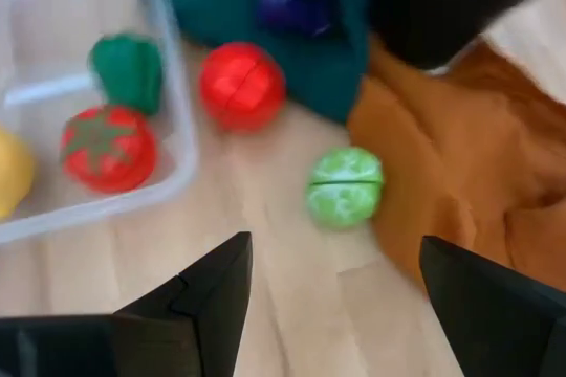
in the picture, is the red pepper seen at (x=243, y=84) down or up relative to the orange cloth seen at (x=473, y=169)? up
Does the tomato seen at (x=109, y=148) need to be pushed right or left to be horizontally centred in the photo? right
Is a rightward move of the green cabbage required to bring it in line with the stationary gripper? Yes or no? No
